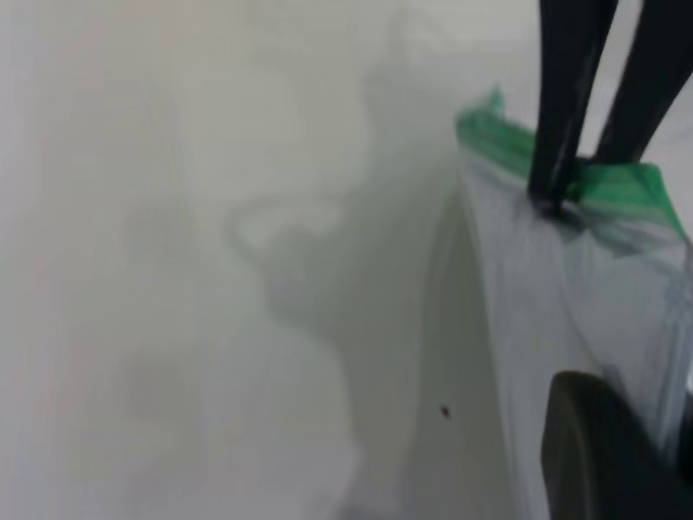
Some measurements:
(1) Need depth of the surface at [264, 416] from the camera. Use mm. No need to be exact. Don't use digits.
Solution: Three hundred twelve millimetres
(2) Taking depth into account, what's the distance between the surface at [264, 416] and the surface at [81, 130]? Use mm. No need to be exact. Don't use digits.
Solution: One hundred ninety-nine millimetres
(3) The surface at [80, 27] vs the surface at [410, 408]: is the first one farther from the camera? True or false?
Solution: True
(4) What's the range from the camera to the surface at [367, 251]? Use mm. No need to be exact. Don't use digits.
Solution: Three hundred sixty-four millimetres
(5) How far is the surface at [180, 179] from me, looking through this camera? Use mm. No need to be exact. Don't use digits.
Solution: Three hundred seventy-one millimetres
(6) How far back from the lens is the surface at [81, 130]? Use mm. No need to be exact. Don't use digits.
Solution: Three hundred eighty-one millimetres
